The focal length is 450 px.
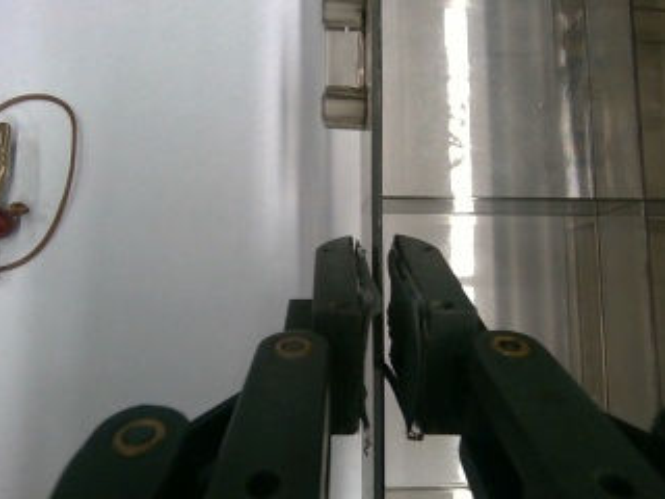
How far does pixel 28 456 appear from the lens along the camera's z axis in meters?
0.133

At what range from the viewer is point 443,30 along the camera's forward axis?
0.534 feet

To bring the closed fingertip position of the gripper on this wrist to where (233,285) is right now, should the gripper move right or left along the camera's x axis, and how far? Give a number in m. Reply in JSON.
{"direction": "left", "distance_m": 0.041}

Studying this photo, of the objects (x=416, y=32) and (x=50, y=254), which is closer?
(x=50, y=254)

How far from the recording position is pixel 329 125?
9.0cm

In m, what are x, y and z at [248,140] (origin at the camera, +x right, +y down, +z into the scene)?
(-0.028, -0.036, 0.151)

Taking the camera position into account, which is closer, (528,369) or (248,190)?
(528,369)

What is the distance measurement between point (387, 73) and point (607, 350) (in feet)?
0.406

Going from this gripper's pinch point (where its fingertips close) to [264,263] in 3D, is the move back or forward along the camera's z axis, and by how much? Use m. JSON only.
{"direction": "forward", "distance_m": 0.035}

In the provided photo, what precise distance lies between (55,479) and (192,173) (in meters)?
0.100

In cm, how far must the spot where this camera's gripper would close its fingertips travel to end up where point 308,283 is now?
4.0

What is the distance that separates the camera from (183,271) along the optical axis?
0.144 meters

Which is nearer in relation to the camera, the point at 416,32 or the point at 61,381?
the point at 61,381

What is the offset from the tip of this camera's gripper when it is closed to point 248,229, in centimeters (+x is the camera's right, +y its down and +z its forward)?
(-3.7, -1.3, 3.6)

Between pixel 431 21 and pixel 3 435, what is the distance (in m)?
0.193

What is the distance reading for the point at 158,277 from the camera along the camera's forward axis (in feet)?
0.469

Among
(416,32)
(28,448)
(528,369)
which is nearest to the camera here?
(528,369)

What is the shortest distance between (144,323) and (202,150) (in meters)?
0.058

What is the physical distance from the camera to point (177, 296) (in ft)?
0.470

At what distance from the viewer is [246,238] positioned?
0.148 metres

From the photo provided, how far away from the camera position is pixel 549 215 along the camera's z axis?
0.160 m

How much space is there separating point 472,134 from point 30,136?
0.147 metres

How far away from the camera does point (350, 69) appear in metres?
0.090

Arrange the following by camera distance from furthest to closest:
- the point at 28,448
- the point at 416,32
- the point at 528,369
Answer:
the point at 416,32 → the point at 28,448 → the point at 528,369

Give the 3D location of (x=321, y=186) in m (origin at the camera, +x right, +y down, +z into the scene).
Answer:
(-0.004, -0.021, 0.152)

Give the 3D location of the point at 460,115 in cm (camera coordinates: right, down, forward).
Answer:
(4.6, -4.8, 16.0)
